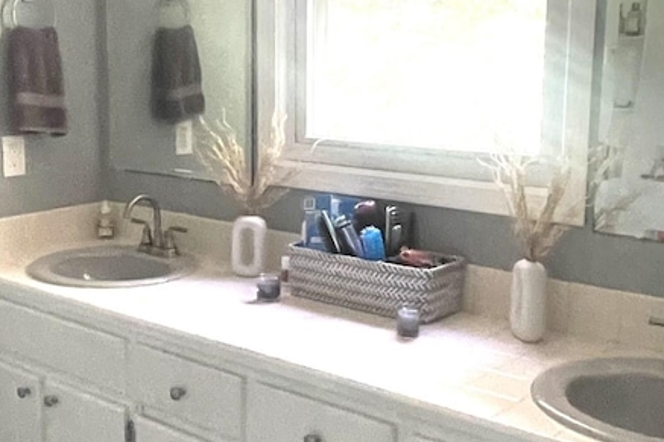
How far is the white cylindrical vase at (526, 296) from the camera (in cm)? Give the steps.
Opposite edges: (529, 260), (527, 343)
Real size ≈ 18.0 cm
Size in pixels = sqrt((529 - 527)^2 + (343 - 260)^2) = 83 px
Focal length ≈ 1020 px
Depth = focal length * real size / size in pixels = 1020 * 18.0 / 83 = 221.2 cm
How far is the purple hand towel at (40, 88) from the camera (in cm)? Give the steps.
Opposite edges: (30, 27), (41, 136)
Real size ≈ 32.2 cm
Size in pixels = sqrt((41 - 30)^2 + (136 - 27)^2) = 110 px
Depth = focal length * real size / size in pixels = 1020 * 32.2 / 110 = 298.6 cm
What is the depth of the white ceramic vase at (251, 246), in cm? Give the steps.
Opposite edges: (251, 215), (245, 277)
Real size ≈ 16.9 cm
Size in pixels = sqrt((251 - 245)^2 + (277 - 215)^2) = 62 px
Depth = focal length * real size / size in pixels = 1020 * 16.9 / 62 = 278.0 cm
